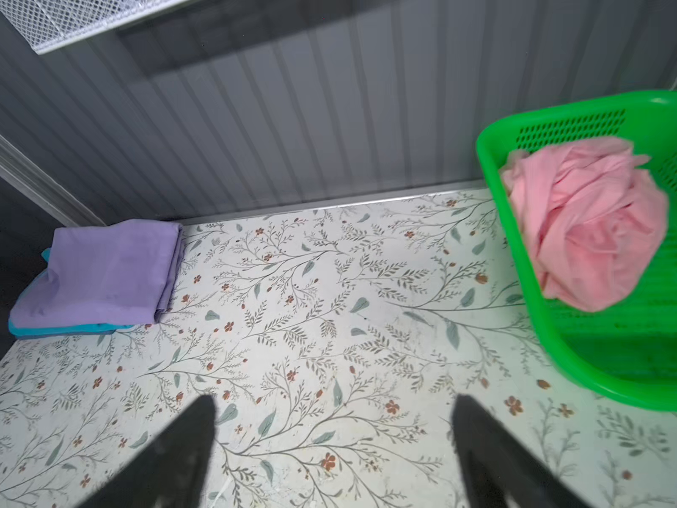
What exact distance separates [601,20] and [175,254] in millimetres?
744

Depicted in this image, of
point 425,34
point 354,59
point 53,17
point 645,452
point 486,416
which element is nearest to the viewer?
point 486,416

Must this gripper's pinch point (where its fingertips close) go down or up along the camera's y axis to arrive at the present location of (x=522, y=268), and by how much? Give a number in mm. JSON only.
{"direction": "up", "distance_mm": 35}

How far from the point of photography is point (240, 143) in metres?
0.54

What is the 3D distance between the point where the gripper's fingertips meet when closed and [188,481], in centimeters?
4.3

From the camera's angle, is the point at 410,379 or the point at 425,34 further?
the point at 425,34

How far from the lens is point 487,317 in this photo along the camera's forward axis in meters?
0.37

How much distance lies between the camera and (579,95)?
41.0cm

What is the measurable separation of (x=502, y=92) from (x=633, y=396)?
379 millimetres

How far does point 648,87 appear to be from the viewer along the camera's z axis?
39.3 centimetres

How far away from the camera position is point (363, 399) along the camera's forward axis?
0.35 meters

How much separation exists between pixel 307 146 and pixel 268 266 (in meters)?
0.22

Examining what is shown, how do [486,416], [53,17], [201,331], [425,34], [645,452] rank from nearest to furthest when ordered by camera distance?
1. [486,416]
2. [645,452]
3. [53,17]
4. [425,34]
5. [201,331]

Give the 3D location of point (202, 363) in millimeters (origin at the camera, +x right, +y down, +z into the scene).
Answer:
(-209, 157, 439)

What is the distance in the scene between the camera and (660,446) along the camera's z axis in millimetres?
264

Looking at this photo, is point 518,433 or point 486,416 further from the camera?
point 518,433

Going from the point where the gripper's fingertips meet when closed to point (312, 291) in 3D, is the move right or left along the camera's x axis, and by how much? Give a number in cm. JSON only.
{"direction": "left", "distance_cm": 4.0}

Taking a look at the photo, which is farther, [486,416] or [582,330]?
[582,330]

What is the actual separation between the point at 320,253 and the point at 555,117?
40.4 cm

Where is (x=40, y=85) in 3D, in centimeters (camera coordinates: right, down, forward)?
(-52.4, -27.8, 48.9)

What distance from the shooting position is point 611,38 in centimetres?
35.6

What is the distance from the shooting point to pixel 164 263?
549 millimetres

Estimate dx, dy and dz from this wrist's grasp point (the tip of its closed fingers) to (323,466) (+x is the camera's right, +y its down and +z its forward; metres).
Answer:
(-0.014, 0.172, 0.226)

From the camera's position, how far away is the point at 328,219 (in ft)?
1.80

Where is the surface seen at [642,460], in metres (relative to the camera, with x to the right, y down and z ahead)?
(0.272, 0.173, 0.262)

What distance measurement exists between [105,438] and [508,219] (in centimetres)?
60.4

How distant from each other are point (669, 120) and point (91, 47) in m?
0.83
